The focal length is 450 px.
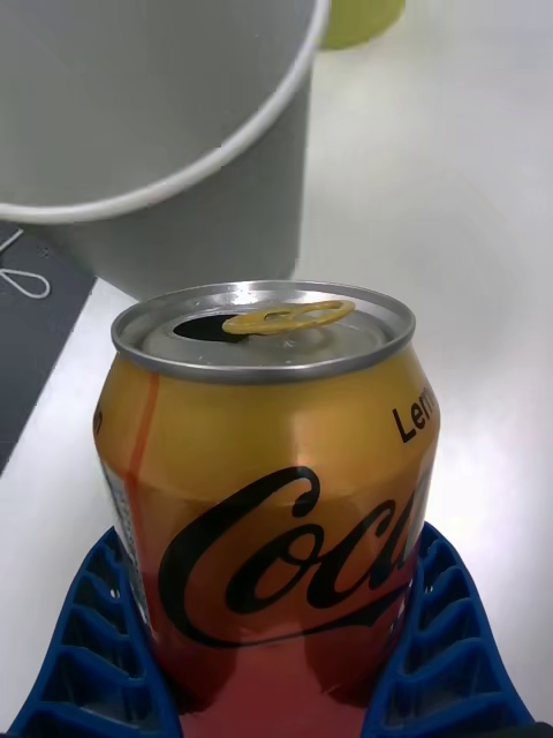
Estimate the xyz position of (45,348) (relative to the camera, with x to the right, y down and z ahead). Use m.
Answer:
(-0.205, -0.020, 0.403)

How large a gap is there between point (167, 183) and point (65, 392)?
0.927ft

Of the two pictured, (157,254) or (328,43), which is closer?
(157,254)

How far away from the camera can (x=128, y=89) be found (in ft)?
1.070

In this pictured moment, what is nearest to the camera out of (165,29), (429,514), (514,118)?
(165,29)

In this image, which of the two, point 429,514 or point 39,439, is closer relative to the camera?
point 429,514

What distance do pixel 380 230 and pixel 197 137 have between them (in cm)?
17.8

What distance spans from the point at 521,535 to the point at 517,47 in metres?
0.447

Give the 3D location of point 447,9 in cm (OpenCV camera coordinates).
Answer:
(17.3, -36.1, 44.8)

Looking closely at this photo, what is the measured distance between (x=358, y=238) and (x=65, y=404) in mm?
297

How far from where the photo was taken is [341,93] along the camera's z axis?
43.8cm

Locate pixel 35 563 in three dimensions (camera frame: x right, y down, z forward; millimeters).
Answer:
(-195, 156, 365)

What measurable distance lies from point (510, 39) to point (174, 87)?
1.104 feet

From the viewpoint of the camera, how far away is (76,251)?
8.37 inches

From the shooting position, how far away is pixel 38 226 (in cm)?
17.7

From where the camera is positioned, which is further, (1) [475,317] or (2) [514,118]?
(2) [514,118]

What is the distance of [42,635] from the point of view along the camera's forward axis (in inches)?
13.89

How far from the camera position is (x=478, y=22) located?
1.448ft

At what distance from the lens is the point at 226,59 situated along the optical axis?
307 millimetres

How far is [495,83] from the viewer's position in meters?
0.425

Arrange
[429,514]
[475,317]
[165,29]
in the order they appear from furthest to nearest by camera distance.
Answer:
1. [475,317]
2. [429,514]
3. [165,29]

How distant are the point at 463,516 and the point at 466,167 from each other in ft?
0.999

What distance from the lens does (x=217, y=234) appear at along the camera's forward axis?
0.225 metres
